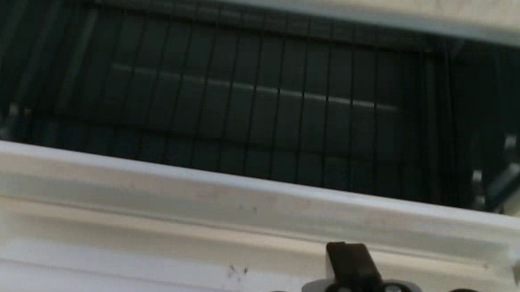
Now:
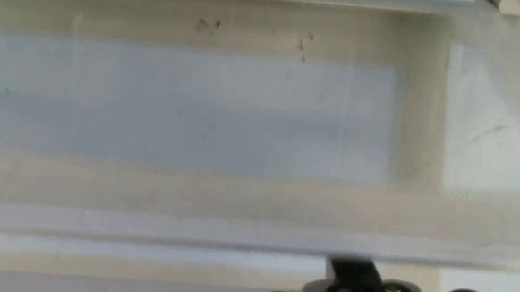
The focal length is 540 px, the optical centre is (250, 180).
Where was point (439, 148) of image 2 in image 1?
out of view
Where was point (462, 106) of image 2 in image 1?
out of view
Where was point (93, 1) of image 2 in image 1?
[143, 244]
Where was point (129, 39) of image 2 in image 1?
[170, 281]
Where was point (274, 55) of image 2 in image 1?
out of view
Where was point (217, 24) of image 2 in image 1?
[245, 269]
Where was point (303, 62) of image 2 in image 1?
out of view
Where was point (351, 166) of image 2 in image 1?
out of view
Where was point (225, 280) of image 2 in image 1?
out of view
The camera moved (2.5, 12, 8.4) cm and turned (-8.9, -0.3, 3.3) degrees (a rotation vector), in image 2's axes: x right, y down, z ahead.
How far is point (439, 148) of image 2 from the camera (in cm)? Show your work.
Same point in image 1: out of view, so can't triangulate
Estimated depth ≈ 37.9 cm
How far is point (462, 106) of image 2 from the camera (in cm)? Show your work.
Same point in image 1: out of view, so can't triangulate
Estimated depth ≈ 39.2 cm
